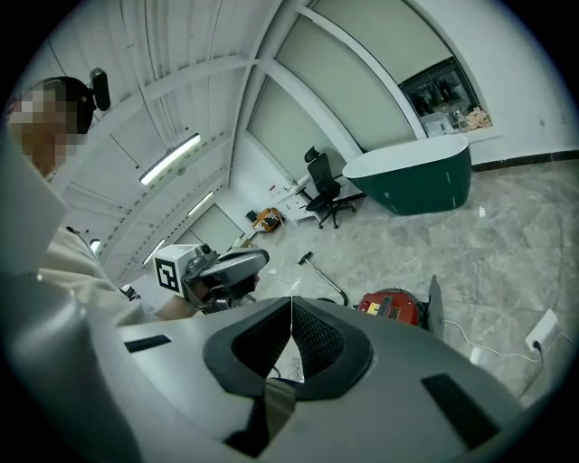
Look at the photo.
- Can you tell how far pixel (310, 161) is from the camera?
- 2.24 meters
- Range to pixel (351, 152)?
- 1.67 meters
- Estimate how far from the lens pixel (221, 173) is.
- 4.27 meters
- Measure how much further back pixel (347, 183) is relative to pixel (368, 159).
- 0.69 meters
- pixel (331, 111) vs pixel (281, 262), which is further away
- pixel (281, 262)
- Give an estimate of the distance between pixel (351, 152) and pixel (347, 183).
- 0.55 meters
